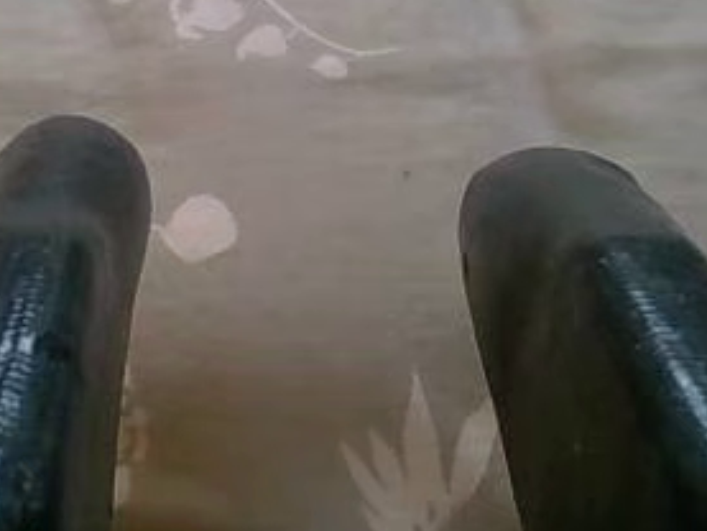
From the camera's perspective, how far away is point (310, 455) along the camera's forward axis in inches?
11.58

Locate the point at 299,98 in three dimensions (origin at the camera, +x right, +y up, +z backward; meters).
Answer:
(-0.017, 0.051, -0.311)

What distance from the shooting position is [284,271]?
293 millimetres

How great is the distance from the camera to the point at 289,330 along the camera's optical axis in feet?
0.95

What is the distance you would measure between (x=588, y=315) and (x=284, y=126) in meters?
0.24

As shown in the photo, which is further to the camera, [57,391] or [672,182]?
[672,182]

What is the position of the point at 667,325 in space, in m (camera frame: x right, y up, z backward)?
(0.020, -0.004, -0.069)

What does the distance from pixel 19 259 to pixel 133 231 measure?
22 mm

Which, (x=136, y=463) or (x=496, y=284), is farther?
(x=136, y=463)

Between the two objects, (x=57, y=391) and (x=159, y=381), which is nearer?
(x=57, y=391)

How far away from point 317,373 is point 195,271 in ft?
0.15

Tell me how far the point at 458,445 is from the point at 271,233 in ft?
0.26

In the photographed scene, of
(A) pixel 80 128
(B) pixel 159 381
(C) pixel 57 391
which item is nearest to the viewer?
(C) pixel 57 391

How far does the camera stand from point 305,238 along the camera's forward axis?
0.30 metres

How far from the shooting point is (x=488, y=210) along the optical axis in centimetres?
9.9

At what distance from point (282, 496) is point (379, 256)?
0.07 meters

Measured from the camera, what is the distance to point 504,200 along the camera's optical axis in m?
0.10

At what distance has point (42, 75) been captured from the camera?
305mm

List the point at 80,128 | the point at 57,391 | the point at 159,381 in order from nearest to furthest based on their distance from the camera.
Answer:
the point at 57,391 → the point at 80,128 → the point at 159,381

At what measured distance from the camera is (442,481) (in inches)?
11.71

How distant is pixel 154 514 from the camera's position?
29.7 centimetres

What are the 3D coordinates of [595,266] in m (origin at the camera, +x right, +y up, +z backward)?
(0.017, 0.000, -0.074)

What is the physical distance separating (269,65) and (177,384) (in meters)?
0.10
